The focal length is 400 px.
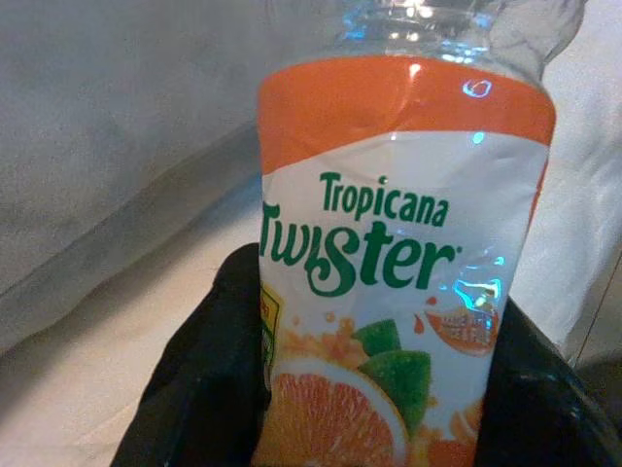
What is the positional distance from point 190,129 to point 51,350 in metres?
0.13

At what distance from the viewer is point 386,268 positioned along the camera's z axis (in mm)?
59

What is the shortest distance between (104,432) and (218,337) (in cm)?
15.1

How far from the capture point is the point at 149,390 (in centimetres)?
5.9

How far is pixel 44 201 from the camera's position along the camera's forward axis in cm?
10.8

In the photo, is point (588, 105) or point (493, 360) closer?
point (493, 360)

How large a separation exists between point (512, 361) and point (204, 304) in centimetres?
5.1

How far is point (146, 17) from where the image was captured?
111 millimetres

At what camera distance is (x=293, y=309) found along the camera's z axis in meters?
0.06

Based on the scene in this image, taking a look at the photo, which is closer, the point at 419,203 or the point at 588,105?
the point at 419,203

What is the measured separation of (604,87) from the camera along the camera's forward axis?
26.3 centimetres

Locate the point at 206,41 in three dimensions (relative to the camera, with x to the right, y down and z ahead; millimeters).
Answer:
(-33, -59, 119)

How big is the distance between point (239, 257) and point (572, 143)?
0.25 metres

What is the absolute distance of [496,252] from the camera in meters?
0.06

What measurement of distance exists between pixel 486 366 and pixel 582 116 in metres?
0.26

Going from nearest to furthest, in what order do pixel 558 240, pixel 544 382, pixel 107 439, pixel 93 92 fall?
1. pixel 544 382
2. pixel 93 92
3. pixel 107 439
4. pixel 558 240

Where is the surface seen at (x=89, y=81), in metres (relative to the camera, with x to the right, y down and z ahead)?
(-0.060, -0.042, 0.106)

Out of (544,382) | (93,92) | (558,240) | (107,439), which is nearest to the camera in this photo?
(544,382)

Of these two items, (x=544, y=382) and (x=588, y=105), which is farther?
(x=588, y=105)

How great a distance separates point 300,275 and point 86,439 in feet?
0.55

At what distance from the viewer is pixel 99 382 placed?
0.588 ft

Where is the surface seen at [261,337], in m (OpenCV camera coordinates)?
(-0.009, 0.017, 0.067)

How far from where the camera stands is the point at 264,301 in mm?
67
